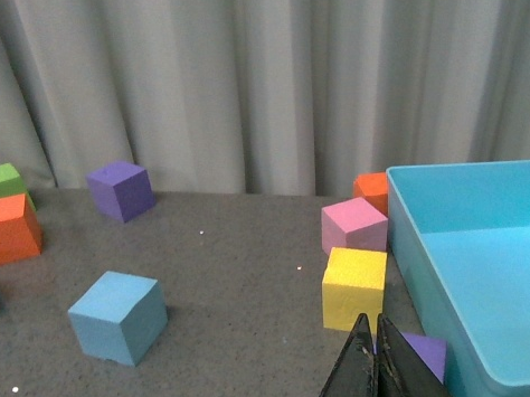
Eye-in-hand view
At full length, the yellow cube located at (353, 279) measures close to 8.2 cm.
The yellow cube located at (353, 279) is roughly 5.7 cm across.
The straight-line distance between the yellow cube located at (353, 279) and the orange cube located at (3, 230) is 43.2 cm.
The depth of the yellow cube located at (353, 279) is 42.2 cm.
